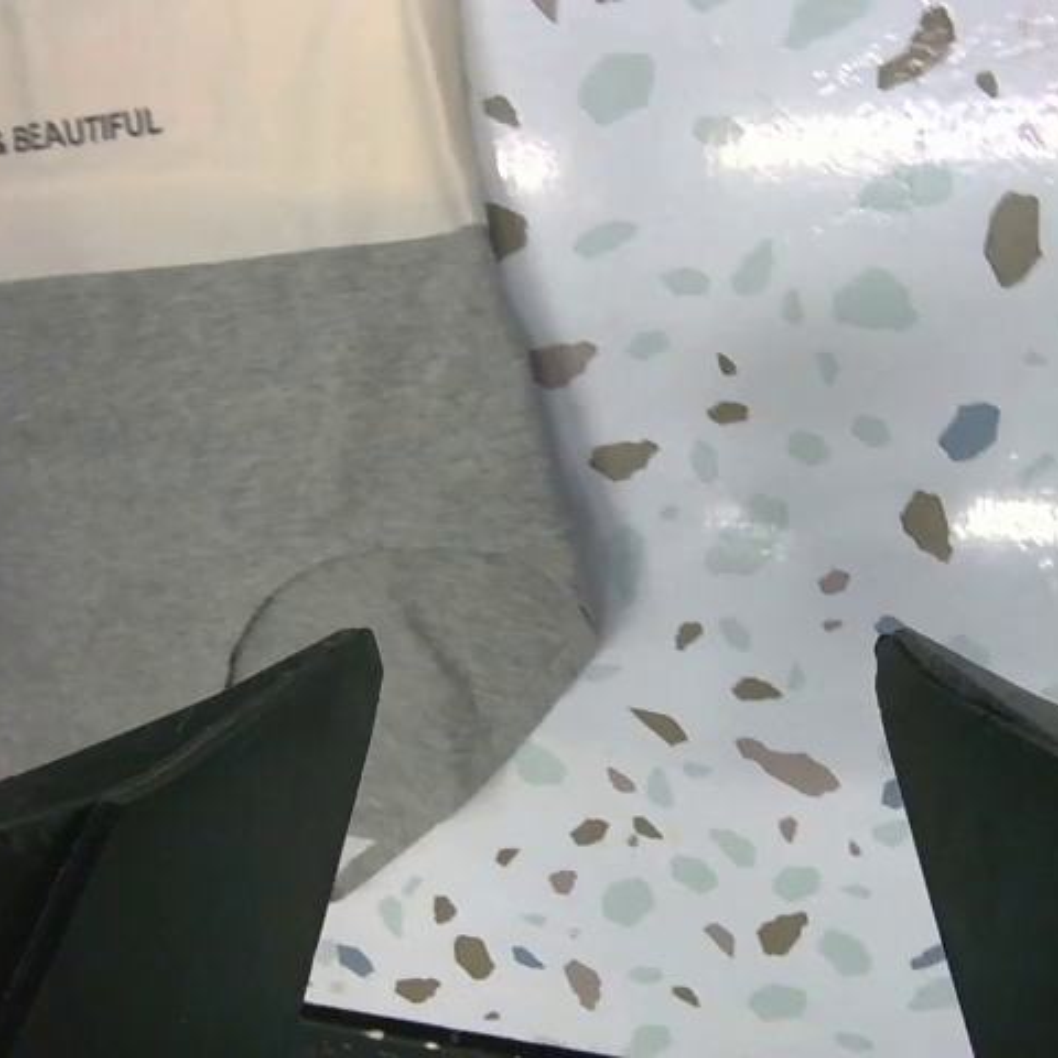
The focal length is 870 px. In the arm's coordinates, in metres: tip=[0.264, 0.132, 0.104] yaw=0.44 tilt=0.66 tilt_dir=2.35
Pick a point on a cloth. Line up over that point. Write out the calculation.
Cloth: at (223, 408)
Spot straight below the gripper: (711, 523)
Gap right in the picture ≈ -0.150 m
Gap up in the picture ≈ 0.027 m
Picture right, in the arm's axes = (cos(yaw), sin(yaw)) = (cos(0.44), sin(0.44)) = (0.905, 0.426)
Picture up, in the arm's axes = (-sin(yaw), cos(yaw)) = (-0.426, 0.905)
Move = gap right × picture right + gap up × picture up = -0.150 × (0.905, 0.426) + 0.027 × (-0.426, 0.905) = (-0.147, -0.039) m
Target = tip + move = (0.264, 0.132) + (-0.147, -0.039) = (0.117, 0.093) m
Distance to move = √((-0.147)² + (-0.039)²) = 0.152 m
Lined up before the move (within 0.02 m)? 0.152 ≥ 0.02, so no
